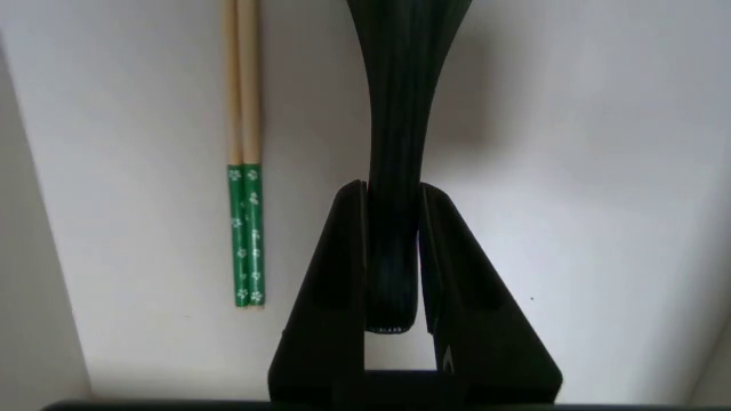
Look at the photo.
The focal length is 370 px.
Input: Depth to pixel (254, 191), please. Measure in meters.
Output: about 0.17 meters
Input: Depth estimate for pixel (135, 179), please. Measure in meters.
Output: about 0.18 meters
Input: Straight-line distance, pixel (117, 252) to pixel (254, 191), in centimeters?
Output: about 8 centimeters
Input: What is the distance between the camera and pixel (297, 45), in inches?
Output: about 6 inches
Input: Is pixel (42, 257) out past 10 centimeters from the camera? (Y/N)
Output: Y
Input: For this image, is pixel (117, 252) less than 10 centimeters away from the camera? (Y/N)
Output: N
